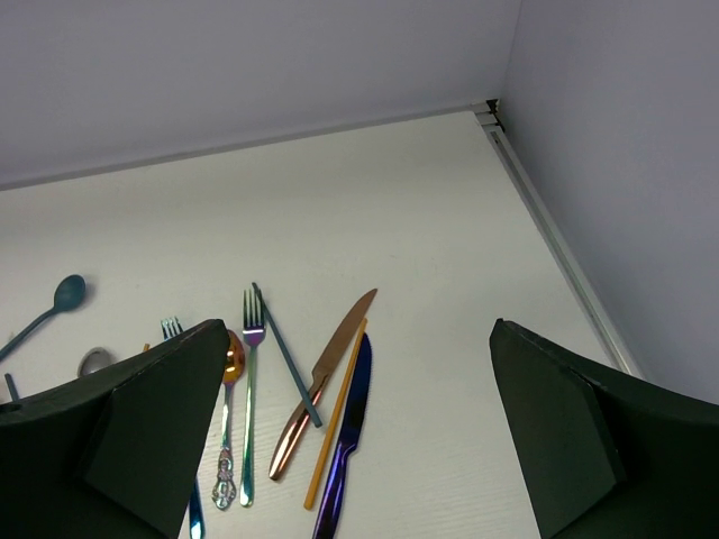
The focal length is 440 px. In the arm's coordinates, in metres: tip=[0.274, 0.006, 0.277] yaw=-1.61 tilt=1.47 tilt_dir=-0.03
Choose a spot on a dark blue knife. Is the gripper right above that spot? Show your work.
Dark blue knife: at (328, 519)
Where the gripper would land: (379, 479)
Error right in the picture ~ -0.042 m
Error up in the picture ~ -0.032 m
Picture right, in the arm's axes = (cos(yaw), sin(yaw)) = (cos(-1.61), sin(-1.61)) = (-0.039, -0.999)
Picture up, in the arm's axes = (-sin(yaw), cos(yaw)) = (0.999, -0.039)
Move = error right * picture right + error up * picture up = -0.042 * (-0.039, -0.999) + (-0.032) * (0.999, -0.039) = (-0.030, 0.043) m
Goal = tip + move = (0.274, 0.006) + (-0.030, 0.043) = (0.244, 0.049) m
Distance to move = sqrt((-0.030)**2 + 0.043**2) = 0.052 m
Lined up (within 0.02 m)? 0.052 >= 0.02, so no
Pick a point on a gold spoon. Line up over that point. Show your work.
Gold spoon: at (223, 493)
Where the gripper would land: (379, 479)
Error right in the picture ~ -0.136 m
Error up in the picture ~ -0.012 m
Picture right, in the arm's axes = (cos(yaw), sin(yaw)) = (cos(-1.61), sin(-1.61)) = (-0.039, -0.999)
Picture up, in the arm's axes = (-sin(yaw), cos(yaw)) = (0.999, -0.039)
Move = error right * picture right + error up * picture up = -0.136 * (-0.039, -0.999) + (-0.012) * (0.999, -0.039) = (-0.007, 0.136) m
Goal = tip + move = (0.274, 0.006) + (-0.007, 0.136) = (0.267, 0.142) m
Distance to move = sqrt((-0.007)**2 + 0.136**2) = 0.136 m
Lined up already (within 0.02 m)? 0.136 >= 0.02, so no
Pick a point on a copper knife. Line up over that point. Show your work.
Copper knife: at (328, 362)
Where the gripper would land: (379, 479)
Error right in the picture ~ -0.048 m
Error up in the picture ~ 0.107 m
Picture right, in the arm's axes = (cos(yaw), sin(yaw)) = (cos(-1.61), sin(-1.61)) = (-0.039, -0.999)
Picture up, in the arm's axes = (-sin(yaw), cos(yaw)) = (0.999, -0.039)
Move = error right * picture right + error up * picture up = -0.048 * (-0.039, -0.999) + 0.107 * (0.999, -0.039) = (0.109, 0.044) m
Goal = tip + move = (0.274, 0.006) + (0.109, 0.044) = (0.383, 0.050) m
Distance to move = sqrt(0.109**2 + 0.044**2) = 0.118 m
Lined up already (within 0.02 m)? 0.118 >= 0.02, so no
